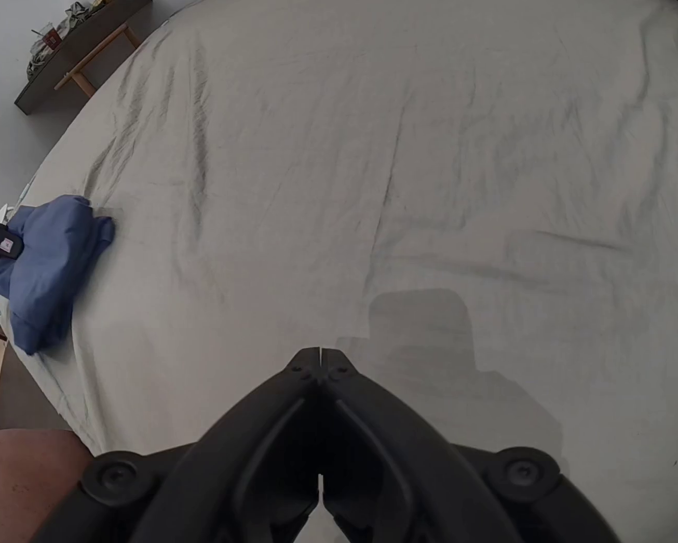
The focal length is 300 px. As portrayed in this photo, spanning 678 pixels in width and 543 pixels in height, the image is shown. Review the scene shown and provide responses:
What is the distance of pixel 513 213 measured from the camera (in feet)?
0.49

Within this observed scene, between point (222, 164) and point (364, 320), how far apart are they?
0.583 ft

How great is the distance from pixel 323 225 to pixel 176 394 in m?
0.14

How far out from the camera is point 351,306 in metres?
0.16

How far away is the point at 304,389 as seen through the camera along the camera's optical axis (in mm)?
79

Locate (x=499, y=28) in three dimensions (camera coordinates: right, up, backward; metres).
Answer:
(0.185, 0.253, -0.216)

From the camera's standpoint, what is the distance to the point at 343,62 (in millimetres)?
246

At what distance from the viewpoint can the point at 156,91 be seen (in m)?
0.37

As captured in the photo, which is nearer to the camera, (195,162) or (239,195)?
(239,195)

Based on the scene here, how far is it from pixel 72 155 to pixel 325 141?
22.27 inches

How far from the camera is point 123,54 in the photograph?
84.7 cm

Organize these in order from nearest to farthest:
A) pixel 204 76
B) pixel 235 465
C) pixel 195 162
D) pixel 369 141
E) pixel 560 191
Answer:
pixel 235 465
pixel 560 191
pixel 369 141
pixel 195 162
pixel 204 76

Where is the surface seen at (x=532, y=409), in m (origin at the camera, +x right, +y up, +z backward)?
(0.092, -0.068, -0.114)

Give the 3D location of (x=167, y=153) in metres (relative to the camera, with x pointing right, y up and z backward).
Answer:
(-0.183, 0.122, -0.262)

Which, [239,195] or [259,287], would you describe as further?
[239,195]

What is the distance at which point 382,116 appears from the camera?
201 mm

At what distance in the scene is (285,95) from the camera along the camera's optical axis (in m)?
0.24

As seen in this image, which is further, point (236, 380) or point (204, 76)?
point (204, 76)

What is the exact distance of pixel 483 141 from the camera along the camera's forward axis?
0.17m

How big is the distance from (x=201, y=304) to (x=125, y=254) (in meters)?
0.11

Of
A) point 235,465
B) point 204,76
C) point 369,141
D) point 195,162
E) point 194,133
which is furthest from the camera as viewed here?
point 204,76

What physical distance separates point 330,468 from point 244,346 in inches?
3.81

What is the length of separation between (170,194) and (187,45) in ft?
1.57
